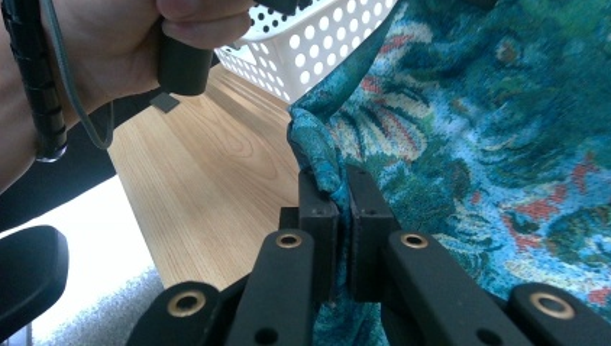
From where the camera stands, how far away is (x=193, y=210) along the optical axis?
9.07 inches

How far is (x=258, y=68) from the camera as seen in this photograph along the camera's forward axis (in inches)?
10.68

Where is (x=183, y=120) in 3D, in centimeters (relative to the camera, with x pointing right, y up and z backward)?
(-12.5, 5.3, -32.1)

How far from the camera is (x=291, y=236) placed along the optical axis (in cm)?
7.1

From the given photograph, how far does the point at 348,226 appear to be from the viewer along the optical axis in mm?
84

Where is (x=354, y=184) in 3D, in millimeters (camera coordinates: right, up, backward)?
(14, -3, -91)

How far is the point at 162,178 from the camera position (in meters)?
0.266

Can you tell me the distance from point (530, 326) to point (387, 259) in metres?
0.027

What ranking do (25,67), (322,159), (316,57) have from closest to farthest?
1. (322,159)
2. (25,67)
3. (316,57)

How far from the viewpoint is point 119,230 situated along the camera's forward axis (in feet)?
3.607

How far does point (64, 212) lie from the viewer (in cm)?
101.1

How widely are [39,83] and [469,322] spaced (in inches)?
6.60

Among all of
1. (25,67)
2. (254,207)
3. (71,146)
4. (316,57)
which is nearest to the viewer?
(25,67)

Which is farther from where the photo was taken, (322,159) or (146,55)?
(146,55)

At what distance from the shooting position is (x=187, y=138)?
0.973 feet

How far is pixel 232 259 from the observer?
0.192m

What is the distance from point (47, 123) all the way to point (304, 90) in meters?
0.170

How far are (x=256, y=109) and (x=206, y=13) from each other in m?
0.167

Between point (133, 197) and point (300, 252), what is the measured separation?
9.52 inches

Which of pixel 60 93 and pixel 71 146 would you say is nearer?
pixel 60 93

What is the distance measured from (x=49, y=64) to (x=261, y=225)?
133 millimetres

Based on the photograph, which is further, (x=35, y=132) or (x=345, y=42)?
(x=345, y=42)

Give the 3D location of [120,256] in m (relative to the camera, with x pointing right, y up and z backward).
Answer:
(-0.644, -0.293, -1.091)
